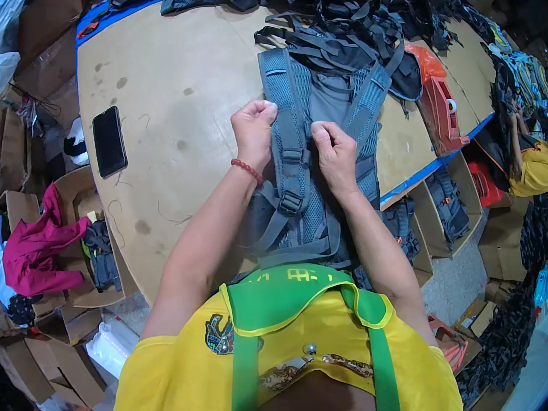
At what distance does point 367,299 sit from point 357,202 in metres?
0.141

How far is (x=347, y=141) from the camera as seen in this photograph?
0.984ft

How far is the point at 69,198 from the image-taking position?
3.224 feet

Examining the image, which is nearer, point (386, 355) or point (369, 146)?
point (386, 355)

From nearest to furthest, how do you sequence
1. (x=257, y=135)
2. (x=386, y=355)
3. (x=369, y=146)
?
(x=386, y=355) → (x=257, y=135) → (x=369, y=146)

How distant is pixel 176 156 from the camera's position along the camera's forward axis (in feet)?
1.364

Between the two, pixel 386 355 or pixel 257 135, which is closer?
pixel 386 355

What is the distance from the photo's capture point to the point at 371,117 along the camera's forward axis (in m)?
0.381

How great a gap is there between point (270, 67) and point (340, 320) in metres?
0.398

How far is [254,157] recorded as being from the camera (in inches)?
12.23

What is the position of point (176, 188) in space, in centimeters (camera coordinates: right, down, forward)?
(-19.5, -3.5, 41.6)

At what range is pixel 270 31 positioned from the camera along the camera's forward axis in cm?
44.2

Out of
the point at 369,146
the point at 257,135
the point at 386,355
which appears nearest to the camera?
the point at 386,355

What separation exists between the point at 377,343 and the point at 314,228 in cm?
23.6

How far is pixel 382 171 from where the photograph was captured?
0.465m

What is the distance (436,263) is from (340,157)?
1.701m

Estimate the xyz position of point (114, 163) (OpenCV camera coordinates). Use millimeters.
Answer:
(-349, -94, 390)

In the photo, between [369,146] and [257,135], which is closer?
[257,135]

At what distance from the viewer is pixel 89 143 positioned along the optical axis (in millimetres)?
382

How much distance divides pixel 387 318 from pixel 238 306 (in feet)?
0.576

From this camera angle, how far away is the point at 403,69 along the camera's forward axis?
43.4cm

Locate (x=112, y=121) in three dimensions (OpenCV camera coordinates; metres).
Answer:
(-0.375, -0.197, 0.387)

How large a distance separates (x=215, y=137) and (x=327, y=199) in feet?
0.841
